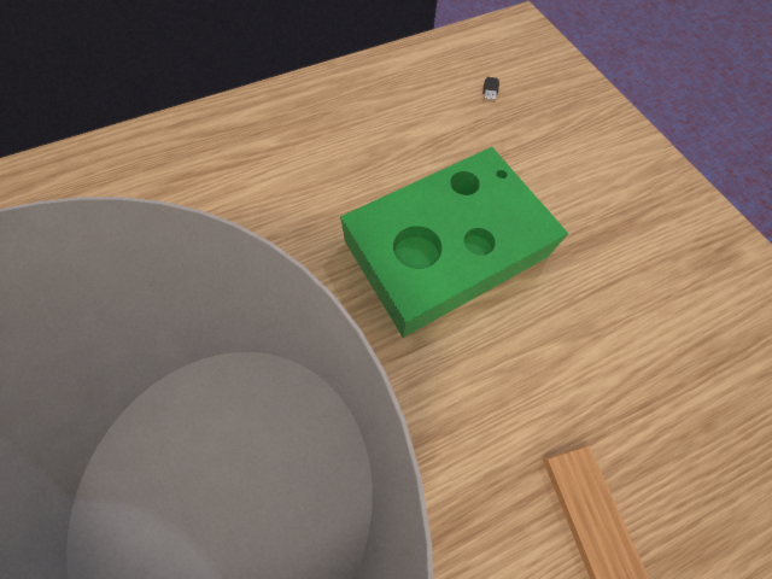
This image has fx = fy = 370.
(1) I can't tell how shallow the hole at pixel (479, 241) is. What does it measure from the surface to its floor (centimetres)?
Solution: 1.2
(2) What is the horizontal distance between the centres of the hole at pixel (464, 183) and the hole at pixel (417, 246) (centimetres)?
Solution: 7.3
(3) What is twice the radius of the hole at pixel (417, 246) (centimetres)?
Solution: 3.8
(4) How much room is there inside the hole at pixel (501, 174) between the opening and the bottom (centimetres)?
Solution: 0.8
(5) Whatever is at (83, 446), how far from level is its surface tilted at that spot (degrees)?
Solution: 82
